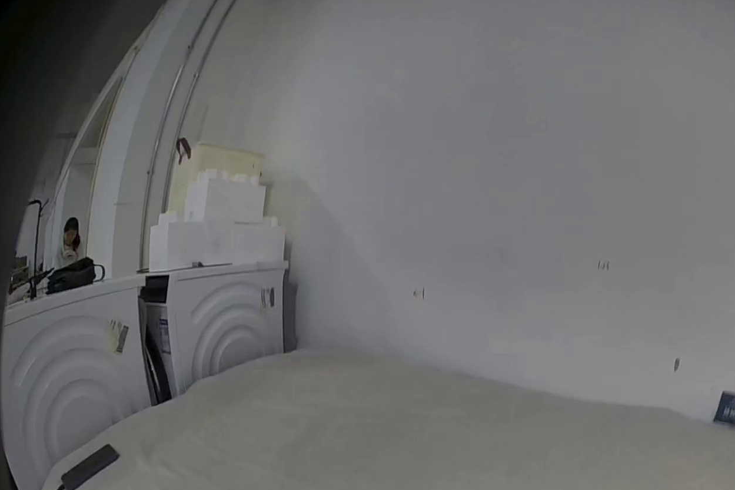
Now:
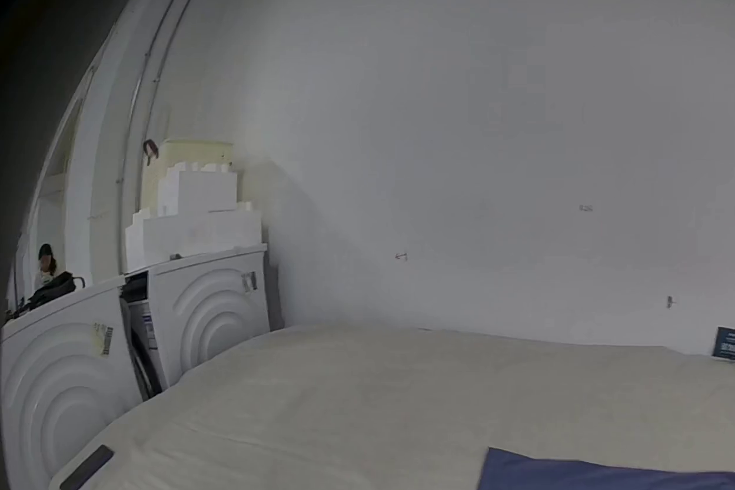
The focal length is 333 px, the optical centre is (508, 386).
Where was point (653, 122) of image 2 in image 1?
[678, 184]
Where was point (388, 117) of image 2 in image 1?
[420, 153]
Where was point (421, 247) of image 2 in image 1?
[440, 288]
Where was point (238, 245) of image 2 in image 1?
[260, 261]
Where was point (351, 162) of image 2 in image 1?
[380, 193]
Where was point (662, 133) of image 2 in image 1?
[685, 196]
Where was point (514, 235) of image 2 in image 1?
[531, 287]
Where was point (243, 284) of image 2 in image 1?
[261, 300]
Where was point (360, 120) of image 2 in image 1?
[392, 152]
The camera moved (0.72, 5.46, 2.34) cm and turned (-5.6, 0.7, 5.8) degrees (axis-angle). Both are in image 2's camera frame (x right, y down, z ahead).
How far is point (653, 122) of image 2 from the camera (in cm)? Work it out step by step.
Match in image 1: (678, 184)
Lens distortion: too large to triangulate
Depth by eye ≈ 83.1 cm
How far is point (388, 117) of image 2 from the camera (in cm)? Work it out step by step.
Match in image 1: (420, 153)
Lens distortion: too large to triangulate
Depth by eye ≈ 91.0 cm
